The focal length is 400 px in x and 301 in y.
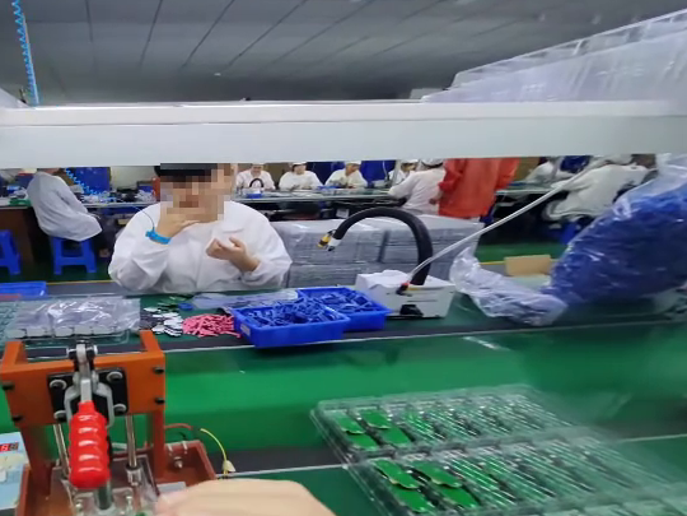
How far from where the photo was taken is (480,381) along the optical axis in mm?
1381

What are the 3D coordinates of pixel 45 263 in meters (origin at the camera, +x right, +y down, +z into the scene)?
(-2.847, -0.004, 3.306)

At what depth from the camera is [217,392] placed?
0.962 metres

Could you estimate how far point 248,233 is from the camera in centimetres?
118.8

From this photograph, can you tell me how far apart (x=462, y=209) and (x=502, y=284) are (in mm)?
3530

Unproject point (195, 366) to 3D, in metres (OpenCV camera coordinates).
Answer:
(-0.340, 0.359, 0.937)

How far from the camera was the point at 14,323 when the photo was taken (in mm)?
646

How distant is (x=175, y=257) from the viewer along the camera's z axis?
3.562ft

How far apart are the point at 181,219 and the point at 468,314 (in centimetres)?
77.9

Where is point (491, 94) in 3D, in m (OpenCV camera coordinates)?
(0.157, -0.265, 0.668)

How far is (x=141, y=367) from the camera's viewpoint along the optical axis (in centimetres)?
26.3

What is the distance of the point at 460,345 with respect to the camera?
1.311m

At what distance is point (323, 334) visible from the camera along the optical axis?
0.843 m

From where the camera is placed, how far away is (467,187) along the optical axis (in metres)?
4.423
